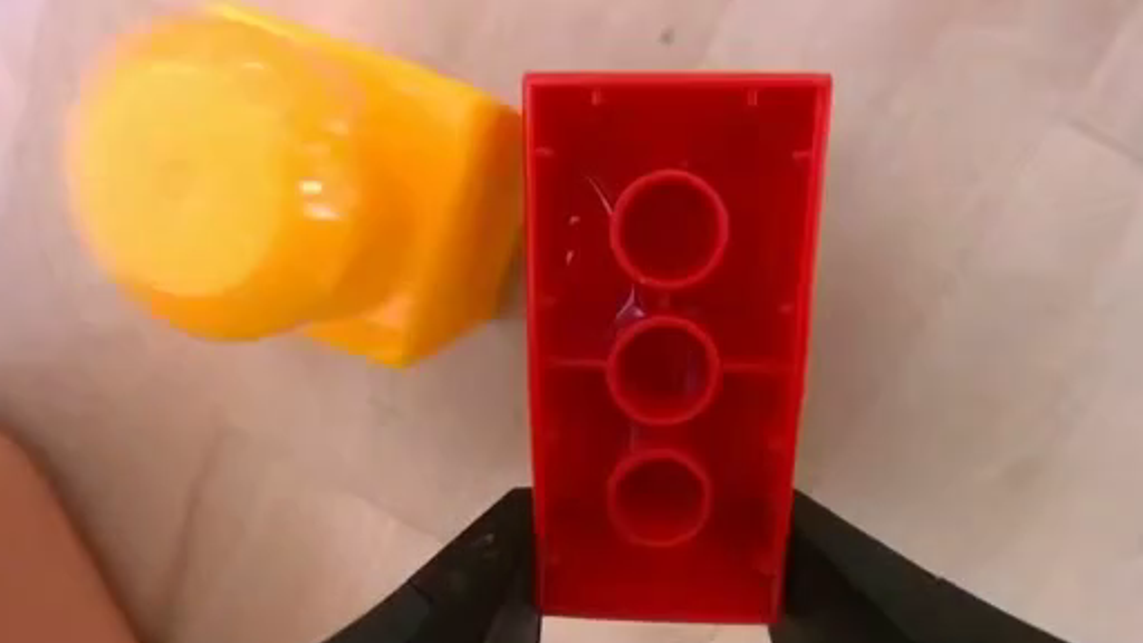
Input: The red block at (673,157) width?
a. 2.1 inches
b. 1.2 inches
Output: b. 1.2 inches
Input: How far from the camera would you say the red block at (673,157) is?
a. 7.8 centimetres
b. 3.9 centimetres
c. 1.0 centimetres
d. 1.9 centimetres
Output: a. 7.8 centimetres
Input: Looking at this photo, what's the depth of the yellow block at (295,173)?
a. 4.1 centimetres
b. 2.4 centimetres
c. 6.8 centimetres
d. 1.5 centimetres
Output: c. 6.8 centimetres
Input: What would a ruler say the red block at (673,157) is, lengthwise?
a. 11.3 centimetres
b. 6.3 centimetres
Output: b. 6.3 centimetres
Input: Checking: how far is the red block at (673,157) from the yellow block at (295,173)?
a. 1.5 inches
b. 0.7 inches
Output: a. 1.5 inches
